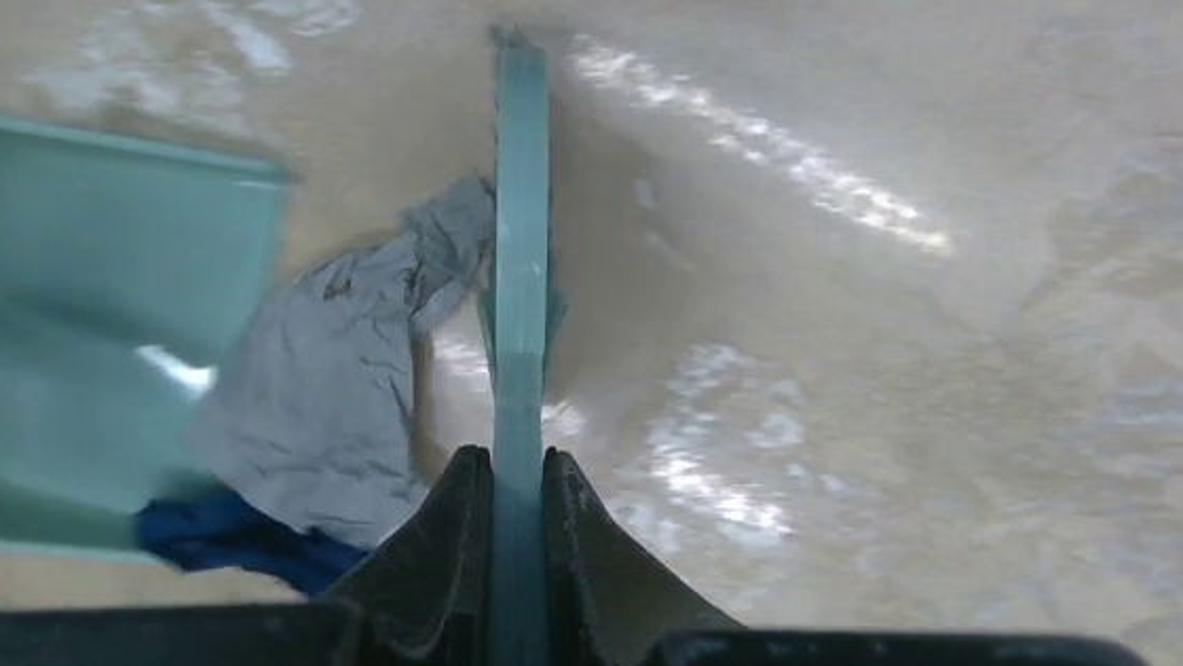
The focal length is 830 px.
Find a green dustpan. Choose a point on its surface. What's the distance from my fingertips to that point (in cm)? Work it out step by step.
Where the fingertips would meet: pixel (520, 468), depth ≈ 14.9 cm
Green dustpan: pixel (53, 280), depth ≈ 28.2 cm
Ahead = object depth - fingertip depth = 28.2 - 14.9 = 13.3 cm
Right of the fingertips ≈ -16.1 cm
Down from the fingertips ≈ -4.8 cm
Distance = √(ahead² + right² + down²) = √(13.3² + (-16.1)² + (-4.8)²) = 21.4 cm
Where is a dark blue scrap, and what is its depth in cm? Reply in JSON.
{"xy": [208, 533], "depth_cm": 28.6}
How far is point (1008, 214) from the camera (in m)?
0.247
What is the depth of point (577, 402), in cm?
27.7
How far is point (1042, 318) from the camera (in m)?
0.253
